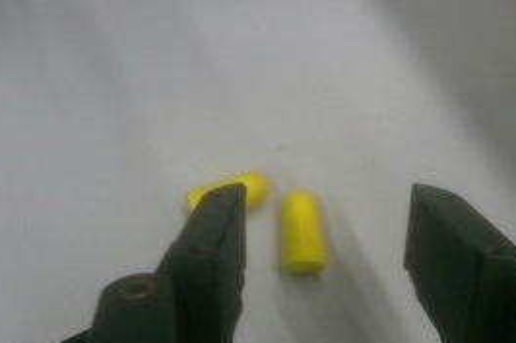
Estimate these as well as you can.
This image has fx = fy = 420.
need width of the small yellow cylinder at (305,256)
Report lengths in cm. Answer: 1.1
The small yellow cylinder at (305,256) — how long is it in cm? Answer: 2.4
